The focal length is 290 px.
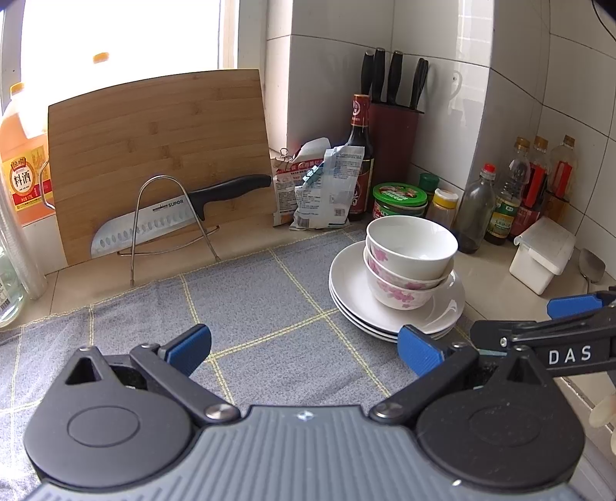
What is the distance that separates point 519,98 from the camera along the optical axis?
16.49 inches

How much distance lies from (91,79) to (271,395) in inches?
21.32

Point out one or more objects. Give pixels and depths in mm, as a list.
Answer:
- bamboo cutting board (153,153): 358 mm
- knife (173,219): 387 mm

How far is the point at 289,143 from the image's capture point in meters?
0.531

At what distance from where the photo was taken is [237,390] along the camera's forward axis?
27.0 centimetres

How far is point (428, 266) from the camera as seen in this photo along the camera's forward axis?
10.94 inches

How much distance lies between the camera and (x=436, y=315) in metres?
0.335

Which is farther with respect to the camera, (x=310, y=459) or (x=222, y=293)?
(x=222, y=293)

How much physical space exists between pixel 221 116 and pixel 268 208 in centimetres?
16.9

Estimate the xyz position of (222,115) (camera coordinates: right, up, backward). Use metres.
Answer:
(-0.128, 0.223, -0.396)

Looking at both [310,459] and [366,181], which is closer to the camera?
[310,459]

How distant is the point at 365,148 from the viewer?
48.4 cm

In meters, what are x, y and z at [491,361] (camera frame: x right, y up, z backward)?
(0.067, -0.037, -0.083)

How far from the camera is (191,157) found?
0.387 m

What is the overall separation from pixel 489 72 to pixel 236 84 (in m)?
0.437

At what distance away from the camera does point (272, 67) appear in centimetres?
48.6

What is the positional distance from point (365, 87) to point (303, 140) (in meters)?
0.165

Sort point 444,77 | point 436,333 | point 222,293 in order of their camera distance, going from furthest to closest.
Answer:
point 444,77 → point 222,293 → point 436,333
